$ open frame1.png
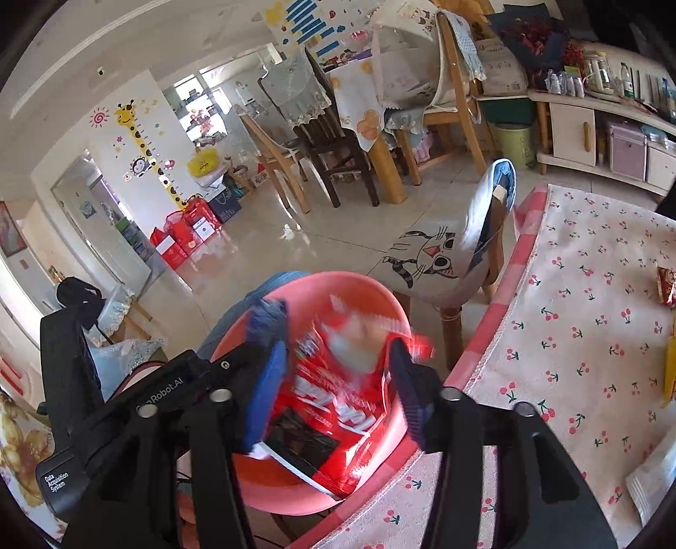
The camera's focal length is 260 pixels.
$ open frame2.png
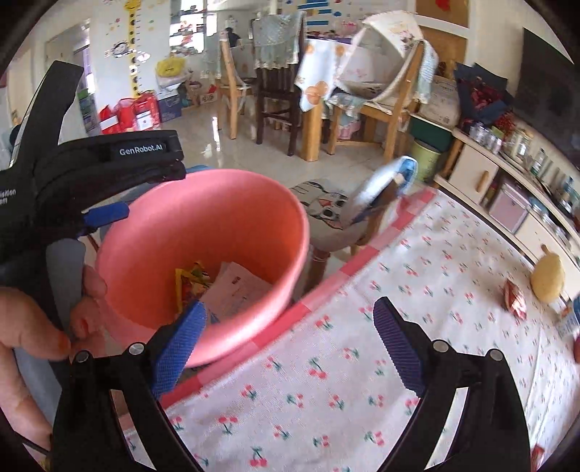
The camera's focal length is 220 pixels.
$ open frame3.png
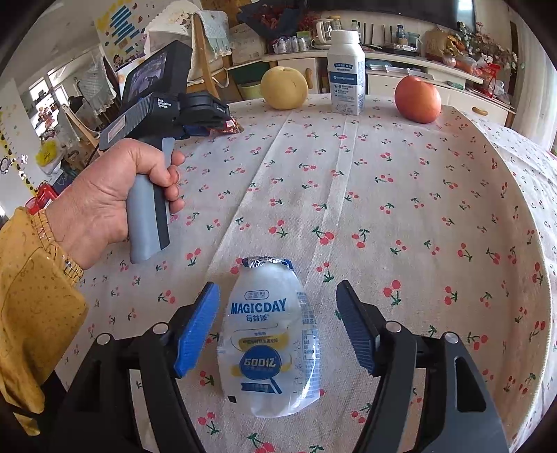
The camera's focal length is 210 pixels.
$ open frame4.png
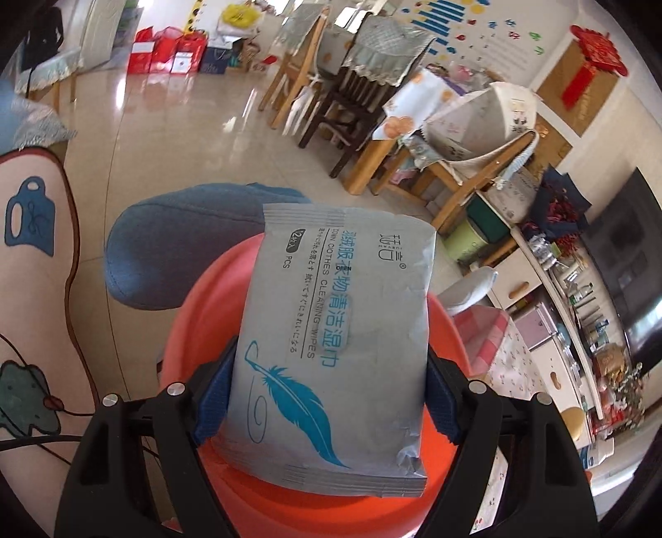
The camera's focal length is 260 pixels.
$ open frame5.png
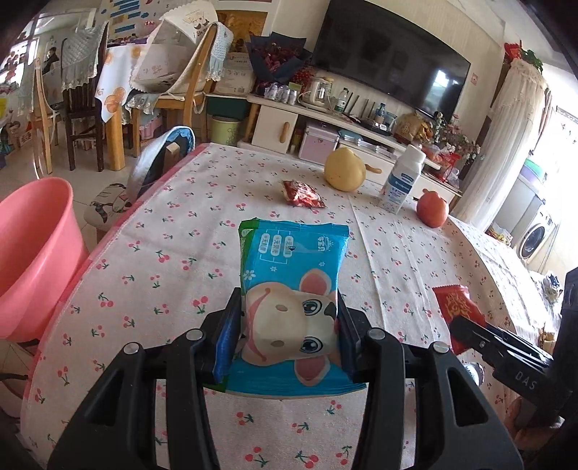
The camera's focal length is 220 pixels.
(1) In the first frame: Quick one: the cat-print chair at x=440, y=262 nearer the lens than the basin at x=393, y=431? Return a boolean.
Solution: False
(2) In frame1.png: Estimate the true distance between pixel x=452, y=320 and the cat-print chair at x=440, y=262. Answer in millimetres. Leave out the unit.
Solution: 128
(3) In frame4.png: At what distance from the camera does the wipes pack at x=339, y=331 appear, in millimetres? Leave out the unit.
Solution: 95
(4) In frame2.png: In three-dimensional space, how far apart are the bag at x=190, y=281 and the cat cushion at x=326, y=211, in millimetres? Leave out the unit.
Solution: 406
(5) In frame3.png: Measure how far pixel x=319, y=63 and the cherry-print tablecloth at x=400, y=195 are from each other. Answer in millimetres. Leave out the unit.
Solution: 1316
